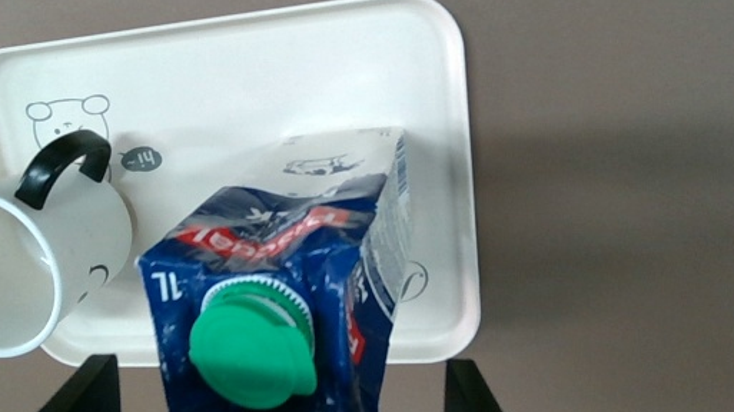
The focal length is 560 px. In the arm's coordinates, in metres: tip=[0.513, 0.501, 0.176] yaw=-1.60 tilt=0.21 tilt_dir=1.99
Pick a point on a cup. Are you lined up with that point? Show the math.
Cup: at (7, 262)
Where the gripper would land: (287, 372)
Offset right in the image: about -0.216 m
Offset up in the image: about -0.032 m (measured in the arm's xy plane; from this camera angle, the point appears above the landing spot)
Image right, in the arm's axes = (cos(yaw), sin(yaw)) = (cos(-1.60), sin(-1.60)) = (-0.029, -1.000)
Image up, in the arm's axes = (-sin(yaw), cos(yaw)) = (1.000, -0.029)
Move = offset right * image right + offset up * image up = -0.216 * (-0.029, -1.000) + (-0.032) * (1.000, -0.029) = (-0.026, 0.217) m
Goal = tip + move = (0.513, 0.501) + (-0.026, 0.217) = (0.487, 0.718) m
Distance to move = sqrt((-0.026)^2 + 0.217^2) = 0.219 m
Lined up (within 0.02 m)? 0.219 >= 0.02, so no
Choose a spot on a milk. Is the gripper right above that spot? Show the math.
Milk: at (278, 312)
Where the gripper would land: (287, 372)
Offset right in the image: about 0.003 m
Offset up in the image: about 0.029 m
Image right, in the arm's axes = (cos(yaw), sin(yaw)) = (cos(-1.60), sin(-1.60)) = (-0.029, -1.000)
Image up, in the arm's axes = (-sin(yaw), cos(yaw)) = (1.000, -0.029)
Move = offset right * image right + offset up * image up = 0.003 * (-0.029, -1.000) + 0.029 * (1.000, -0.029) = (0.029, -0.004) m
Goal = tip + move = (0.513, 0.501) + (0.029, -0.004) = (0.542, 0.497) m
Distance to move = sqrt(0.029^2 + (-0.004)^2) = 0.029 m
Lined up (within 0.02 m)? 0.029 >= 0.02, so no
